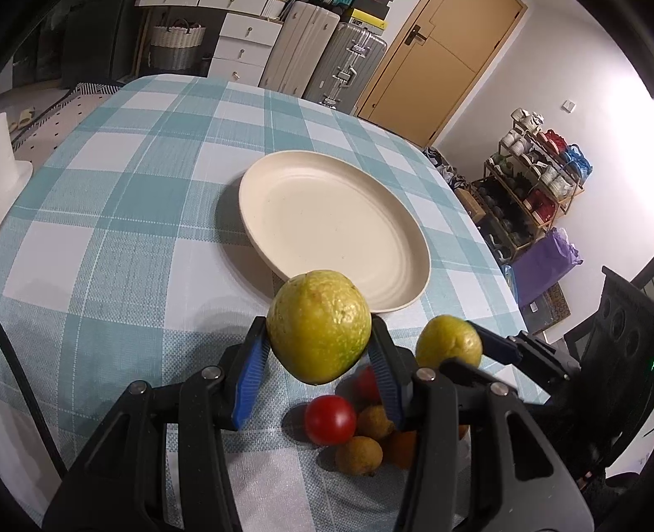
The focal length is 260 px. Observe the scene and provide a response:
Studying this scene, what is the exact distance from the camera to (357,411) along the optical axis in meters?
0.157

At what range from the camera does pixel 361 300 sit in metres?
0.109

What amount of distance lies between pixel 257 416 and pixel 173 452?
2.23 inches

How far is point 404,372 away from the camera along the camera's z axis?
83 mm

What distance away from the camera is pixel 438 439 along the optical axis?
0.166 feet

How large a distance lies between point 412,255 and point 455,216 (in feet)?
0.804

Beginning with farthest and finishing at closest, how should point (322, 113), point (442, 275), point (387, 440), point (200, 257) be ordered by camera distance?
point (322, 113) → point (442, 275) → point (200, 257) → point (387, 440)

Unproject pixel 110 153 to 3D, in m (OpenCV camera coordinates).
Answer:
(-0.226, -0.116, 0.177)

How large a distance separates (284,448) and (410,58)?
99.18 inches

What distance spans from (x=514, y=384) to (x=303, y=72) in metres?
1.745

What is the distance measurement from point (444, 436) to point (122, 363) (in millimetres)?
160

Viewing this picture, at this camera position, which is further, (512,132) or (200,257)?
(512,132)

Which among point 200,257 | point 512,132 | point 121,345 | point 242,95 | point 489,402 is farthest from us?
point 512,132

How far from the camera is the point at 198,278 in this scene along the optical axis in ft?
0.532

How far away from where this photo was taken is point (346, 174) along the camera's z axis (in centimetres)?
29.5

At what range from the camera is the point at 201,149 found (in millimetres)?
238

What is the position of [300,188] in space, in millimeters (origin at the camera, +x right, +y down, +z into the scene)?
(-28, -80, 259)

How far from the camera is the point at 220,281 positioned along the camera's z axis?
6.65 inches

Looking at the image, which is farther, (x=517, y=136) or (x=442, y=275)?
(x=517, y=136)

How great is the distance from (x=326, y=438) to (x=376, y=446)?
3.3 centimetres

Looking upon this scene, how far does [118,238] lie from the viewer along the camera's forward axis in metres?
0.144

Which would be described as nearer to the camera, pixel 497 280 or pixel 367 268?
pixel 367 268

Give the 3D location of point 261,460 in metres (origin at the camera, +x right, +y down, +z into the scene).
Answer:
(-0.036, 0.113, 0.113)
